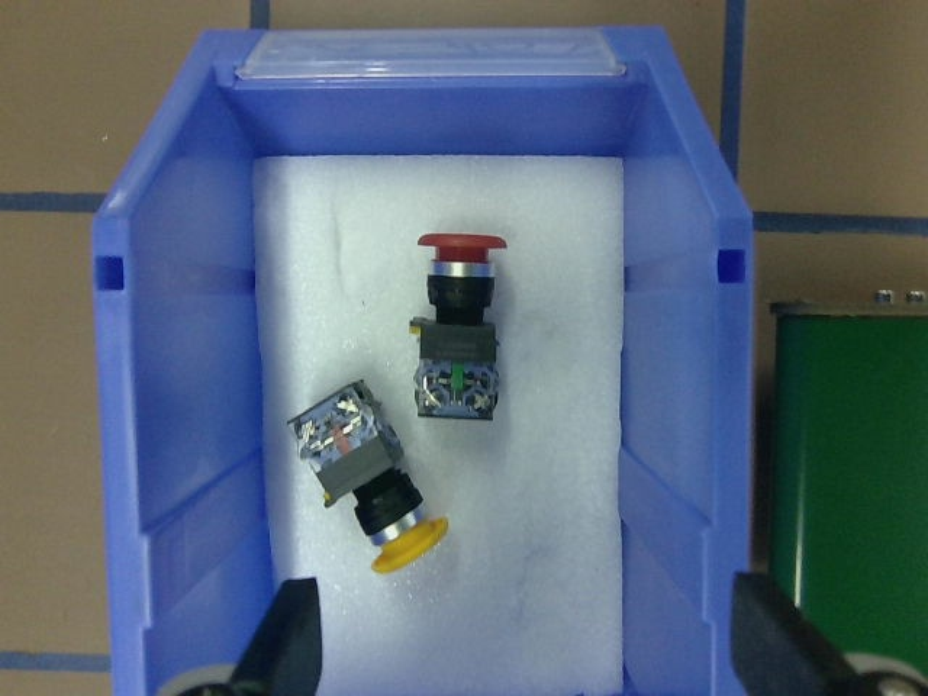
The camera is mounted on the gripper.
Query: In gripper-forward terms, how far away is the blue bin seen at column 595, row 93 from the tips in cm?
Result: 13.2
Query: Lateral shift needed to align the end effector with the blue bin in cm?
Result: right by 3.8
Query: Going by the picture from the wrist, should the gripper shift up or shift down to point at the blue bin?
Result: up
